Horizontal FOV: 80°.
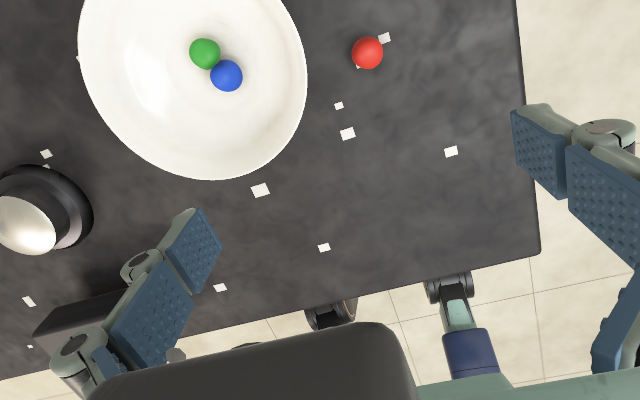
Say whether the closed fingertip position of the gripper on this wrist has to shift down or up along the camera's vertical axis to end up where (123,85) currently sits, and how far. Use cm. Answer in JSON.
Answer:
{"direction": "up", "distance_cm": 10.0}

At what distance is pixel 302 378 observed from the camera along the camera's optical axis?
3.0 cm

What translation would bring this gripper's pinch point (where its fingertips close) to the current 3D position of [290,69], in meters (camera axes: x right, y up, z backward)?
(-0.040, 0.111, -0.174)

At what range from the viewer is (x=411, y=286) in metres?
1.42

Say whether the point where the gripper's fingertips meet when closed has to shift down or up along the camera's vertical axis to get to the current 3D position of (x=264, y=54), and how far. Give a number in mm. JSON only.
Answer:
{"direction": "up", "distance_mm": 127}

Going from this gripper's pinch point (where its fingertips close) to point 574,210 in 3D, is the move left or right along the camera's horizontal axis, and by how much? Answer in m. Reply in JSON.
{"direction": "right", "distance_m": 0.067}

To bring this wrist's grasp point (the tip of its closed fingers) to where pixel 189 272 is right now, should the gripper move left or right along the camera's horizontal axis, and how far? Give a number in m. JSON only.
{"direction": "left", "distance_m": 0.067}

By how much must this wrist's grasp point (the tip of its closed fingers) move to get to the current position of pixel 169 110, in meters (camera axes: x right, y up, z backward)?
(-0.162, 0.082, -0.207)

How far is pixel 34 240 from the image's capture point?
0.42 metres

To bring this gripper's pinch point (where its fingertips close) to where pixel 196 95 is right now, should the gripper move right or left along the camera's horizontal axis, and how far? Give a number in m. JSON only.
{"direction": "left", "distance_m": 0.135}

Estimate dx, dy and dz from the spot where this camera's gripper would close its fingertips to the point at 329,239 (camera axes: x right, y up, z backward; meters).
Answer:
(-0.002, -0.054, -0.290)

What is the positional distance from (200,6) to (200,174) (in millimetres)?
148

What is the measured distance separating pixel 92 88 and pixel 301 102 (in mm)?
181

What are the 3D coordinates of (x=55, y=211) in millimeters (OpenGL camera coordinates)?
(-289, -13, -421)

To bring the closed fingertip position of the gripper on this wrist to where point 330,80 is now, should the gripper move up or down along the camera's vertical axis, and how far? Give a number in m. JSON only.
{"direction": "up", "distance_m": 0.109}

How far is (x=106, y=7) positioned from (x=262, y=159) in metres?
0.17

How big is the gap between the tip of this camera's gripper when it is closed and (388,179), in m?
0.26

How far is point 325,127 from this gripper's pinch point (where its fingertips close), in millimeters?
233

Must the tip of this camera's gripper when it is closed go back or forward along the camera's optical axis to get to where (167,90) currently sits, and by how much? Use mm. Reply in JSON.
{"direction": "forward", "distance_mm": 202}

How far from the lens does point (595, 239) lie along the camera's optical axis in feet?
4.22
